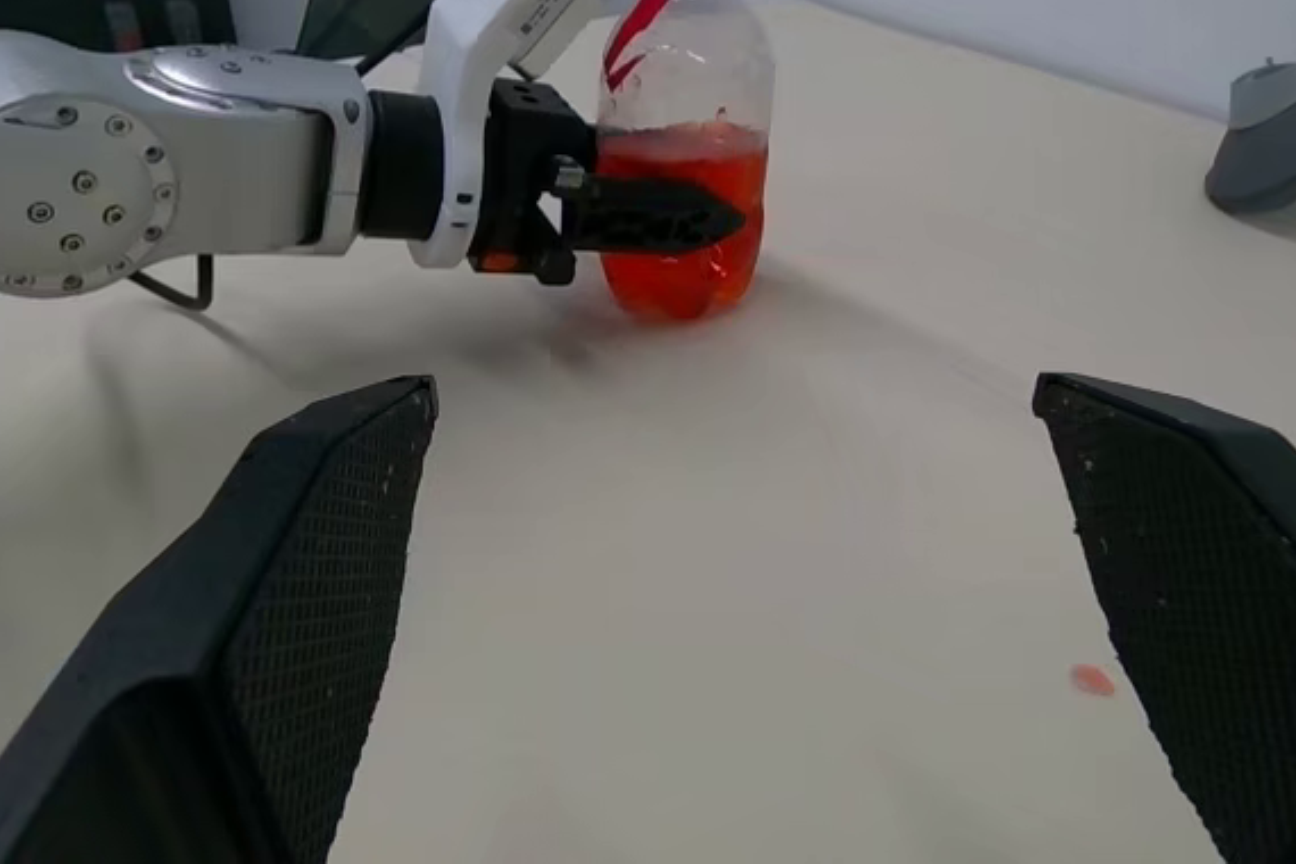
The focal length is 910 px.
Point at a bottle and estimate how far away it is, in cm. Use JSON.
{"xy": [687, 80], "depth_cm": 30.9}
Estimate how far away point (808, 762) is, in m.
0.205
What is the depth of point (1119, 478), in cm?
8.6
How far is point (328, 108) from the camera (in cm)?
26.9
